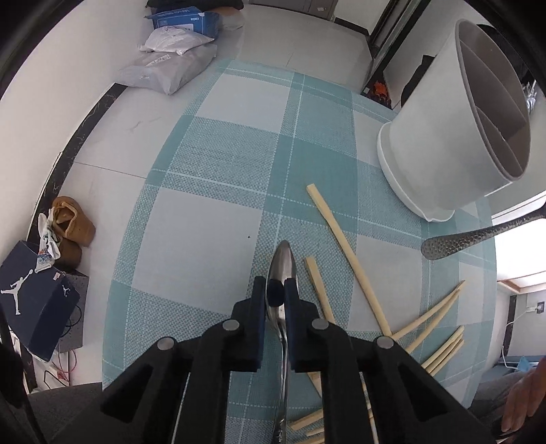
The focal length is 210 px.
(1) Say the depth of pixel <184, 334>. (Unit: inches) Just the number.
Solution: 4.3
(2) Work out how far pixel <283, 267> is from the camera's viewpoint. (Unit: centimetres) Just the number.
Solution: 11.9
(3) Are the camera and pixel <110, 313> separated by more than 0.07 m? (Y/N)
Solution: Y
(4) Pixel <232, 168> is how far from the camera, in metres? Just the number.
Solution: 0.143
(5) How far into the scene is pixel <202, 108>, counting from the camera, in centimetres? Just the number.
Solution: 15.3
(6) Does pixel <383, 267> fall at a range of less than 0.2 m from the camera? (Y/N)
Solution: Y
